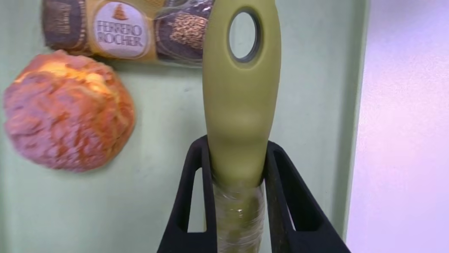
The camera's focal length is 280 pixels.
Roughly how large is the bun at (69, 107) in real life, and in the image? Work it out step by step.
True span: about 7.1 cm
Edges: (54, 168), (82, 56)
Span in pixels = sqrt((82 - 54)^2 + (168 - 56)^2) = 115 px
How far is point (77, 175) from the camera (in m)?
0.213
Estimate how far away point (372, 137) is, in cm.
19.0
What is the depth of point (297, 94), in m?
0.189
